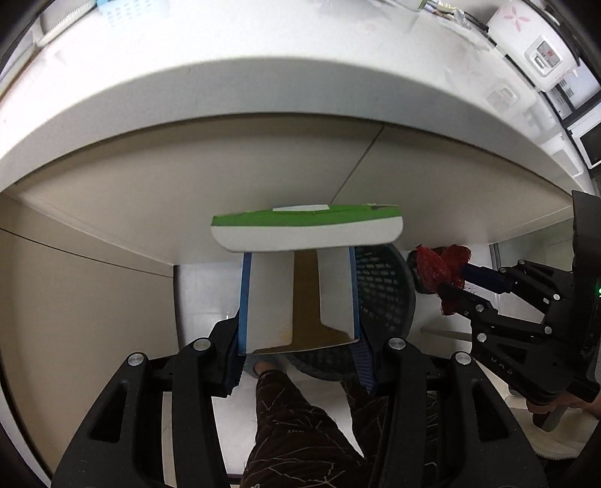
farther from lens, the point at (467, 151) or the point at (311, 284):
The point at (467, 151)
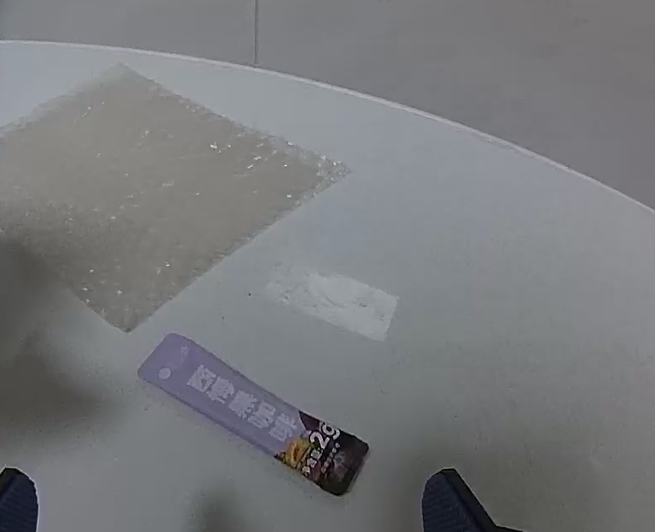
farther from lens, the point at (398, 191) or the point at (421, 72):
The point at (421, 72)
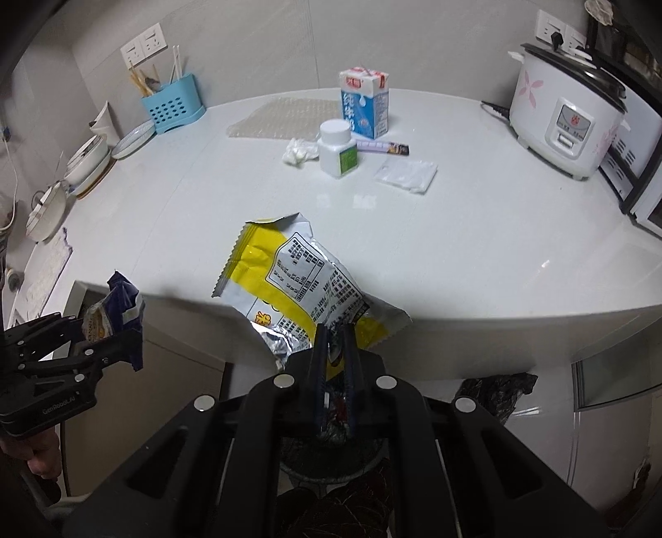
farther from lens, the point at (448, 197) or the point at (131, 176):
The point at (131, 176)
